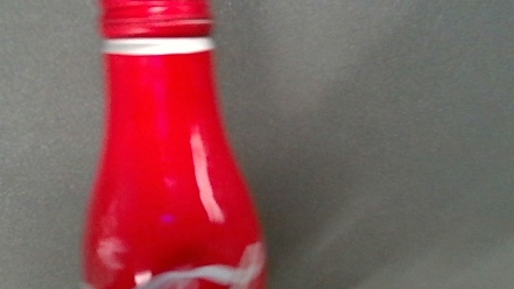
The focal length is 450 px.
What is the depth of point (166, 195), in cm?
11.2
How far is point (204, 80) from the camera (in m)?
0.117
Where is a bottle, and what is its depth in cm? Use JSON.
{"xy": [174, 234], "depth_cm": 11.0}
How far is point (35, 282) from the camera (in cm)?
15.4
